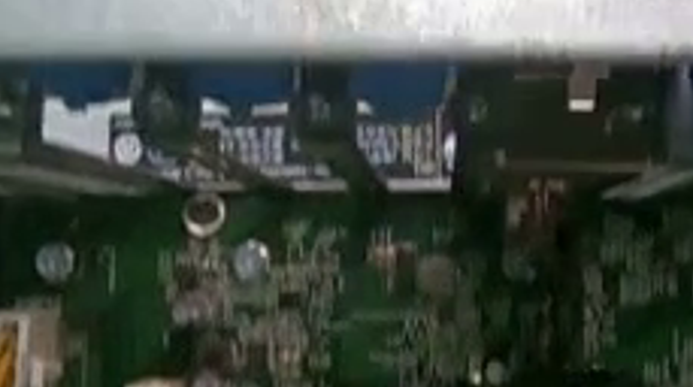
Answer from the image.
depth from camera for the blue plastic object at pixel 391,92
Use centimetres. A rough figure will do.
15
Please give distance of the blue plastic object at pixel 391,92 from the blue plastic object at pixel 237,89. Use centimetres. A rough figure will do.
2
